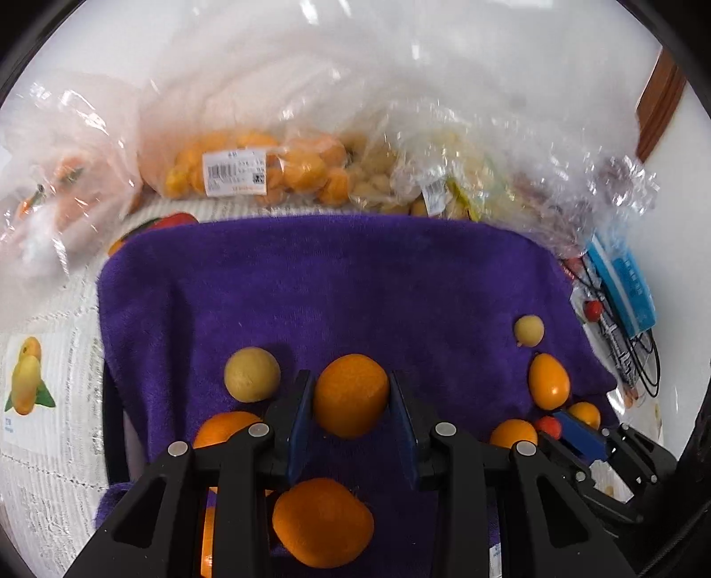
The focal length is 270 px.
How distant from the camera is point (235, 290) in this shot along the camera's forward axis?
0.158 m

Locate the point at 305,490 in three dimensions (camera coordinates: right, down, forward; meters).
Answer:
(-0.018, 0.071, 0.089)

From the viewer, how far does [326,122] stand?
0.159m

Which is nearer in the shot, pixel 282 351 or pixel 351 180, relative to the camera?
pixel 282 351

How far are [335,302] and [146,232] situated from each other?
0.129m

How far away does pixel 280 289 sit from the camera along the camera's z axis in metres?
0.165

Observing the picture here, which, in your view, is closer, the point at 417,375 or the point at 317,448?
the point at 317,448

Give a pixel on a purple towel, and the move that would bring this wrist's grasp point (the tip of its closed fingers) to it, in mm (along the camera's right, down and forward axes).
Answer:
(338, 289), offset (-7, -47, 44)

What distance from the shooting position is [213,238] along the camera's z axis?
14.3 centimetres

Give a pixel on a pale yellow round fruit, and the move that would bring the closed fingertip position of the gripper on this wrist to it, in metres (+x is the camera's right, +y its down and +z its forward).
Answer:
(251, 375), offset (-0.045, -0.005, -0.014)

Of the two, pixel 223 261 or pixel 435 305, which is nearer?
pixel 223 261

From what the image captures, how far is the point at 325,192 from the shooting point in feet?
0.661

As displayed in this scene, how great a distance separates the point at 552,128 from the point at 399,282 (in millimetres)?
163

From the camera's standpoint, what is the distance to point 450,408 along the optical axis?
150 mm

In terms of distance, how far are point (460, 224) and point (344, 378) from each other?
0.495ft

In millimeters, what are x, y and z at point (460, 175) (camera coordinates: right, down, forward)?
(84, -101, 178)

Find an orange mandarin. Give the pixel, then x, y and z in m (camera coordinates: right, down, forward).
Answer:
[351, 394], at (0.001, 0.033, 0.101)

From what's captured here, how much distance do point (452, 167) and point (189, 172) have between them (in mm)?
206

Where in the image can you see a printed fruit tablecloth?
(45, 400)

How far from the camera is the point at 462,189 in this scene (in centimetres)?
18.8

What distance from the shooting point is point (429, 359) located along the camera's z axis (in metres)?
0.164
